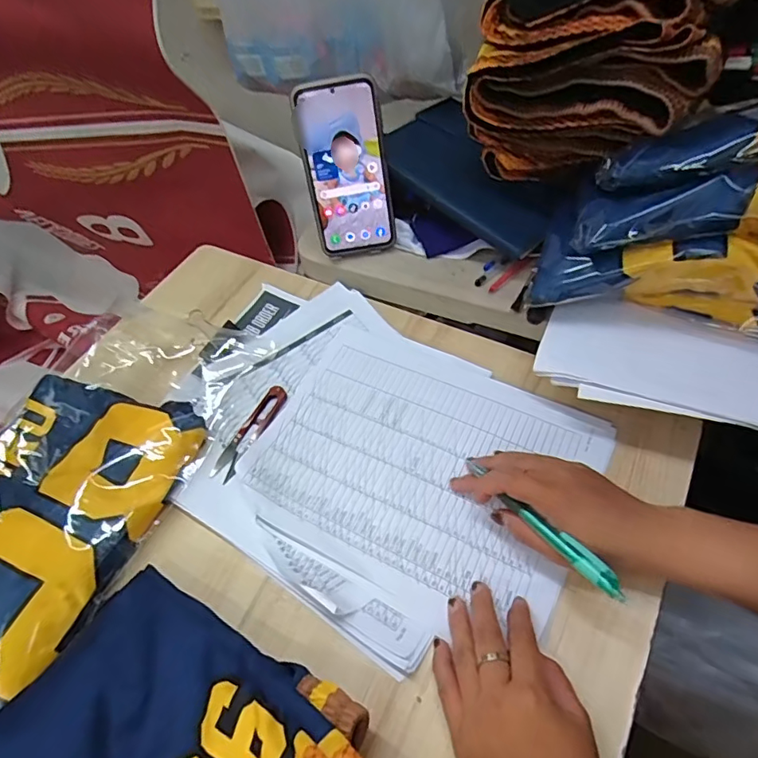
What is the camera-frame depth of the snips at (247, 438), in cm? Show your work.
Edge pixels: (280, 386), (215, 475)
True size across the line of sight ~ 10.4 cm
Size in the image = sqrt((280 - 215)**2 + (475 - 386)**2) = 110 px
Focal length ~ 510 px
Depth = focal length * true size / size in the image = 510 * 10.4 / 110 = 48.2 cm
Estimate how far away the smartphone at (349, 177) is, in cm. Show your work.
Edge pixels: (330, 79), (359, 253)
True size across the line of sight ~ 18.0 cm
Size in the image = sqrt((359 - 330)**2 + (253 - 79)**2) = 176 px
Depth = focal length * true size / size in the image = 510 * 18.0 / 176 = 52.2 cm
